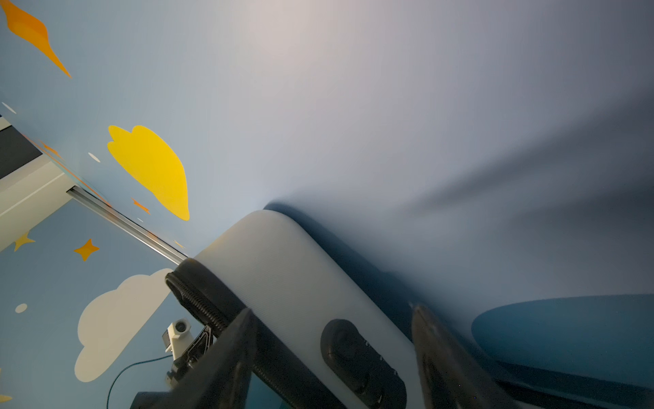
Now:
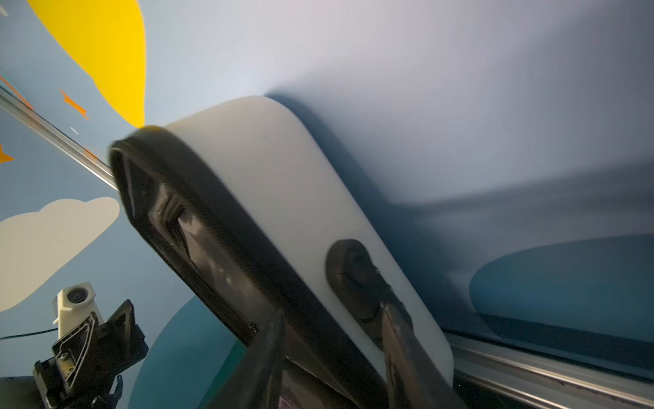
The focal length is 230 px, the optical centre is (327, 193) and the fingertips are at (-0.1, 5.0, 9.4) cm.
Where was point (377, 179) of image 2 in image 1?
[365, 255]
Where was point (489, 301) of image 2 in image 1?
[497, 349]
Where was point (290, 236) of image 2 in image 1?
[292, 323]
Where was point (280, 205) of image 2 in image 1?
[283, 299]
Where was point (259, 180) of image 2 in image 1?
[266, 283]
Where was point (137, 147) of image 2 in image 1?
[181, 280]
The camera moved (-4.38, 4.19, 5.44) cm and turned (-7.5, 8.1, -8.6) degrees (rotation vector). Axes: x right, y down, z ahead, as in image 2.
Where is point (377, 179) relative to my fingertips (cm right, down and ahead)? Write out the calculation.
In image 1: (365, 255)
Lens distortion: small
Corrected for the turn = (365, 255) rotated by (7.5, -8.1, 8.6) degrees = (325, 226)
Disparity in x = 325 - 377 = -52 px
Pixels from centre = 325 - 327 = -2 px
Depth = (focal length * move right - pixels from centre * move ahead) / disparity = (230 * (-4.38) - (-2) * 5.44) / (-52) = (-1007.4 - (-10.88)) / (-52) = -996.52 / (-52) = 19.2 cm
Right of the camera = (x - centre x) * depth / focal length = (377 - 327) * 19.2 / 230 = 4.2 cm
Down from the camera = (y - centre y) * depth / focal length = (179 - 193) * 19.2 / 230 = -1.2 cm
Offset = (right, down, depth) - fingertips = (4.2, -1.2, 19.2) - (-0.1, 5.0, 9.4) = (4.3, -6.2, 9.8) cm
Would the fingertips close on that exact spot? no
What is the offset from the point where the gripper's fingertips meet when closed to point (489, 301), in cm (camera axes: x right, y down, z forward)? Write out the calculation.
In image 1: (497, 349)
Lens distortion: small
Corrected for the turn = (497, 349) rotated by (7.5, -8.1, 8.6) degrees = (422, 316)
Disparity in x = 422 - 489 = -67 px
Pixels from centre = 422 - 327 = 95 px
Depth = (focal length * move right - pixels from centre * move ahead) / disparity = (230 * (-4.38) - 95 * 5.44) / (-67) = (-1007.4 - 516.8) / (-67) = -1524.2 / (-67) = 22.7 cm
Right of the camera: about 16.0 cm
Down from the camera: about 10.1 cm
Offset = (right, down, depth) - fingertips = (16.0, 10.1, 22.7) - (-0.1, 5.0, 9.4) = (16.1, 5.1, 13.3) cm
Would the fingertips close on that exact spot? no
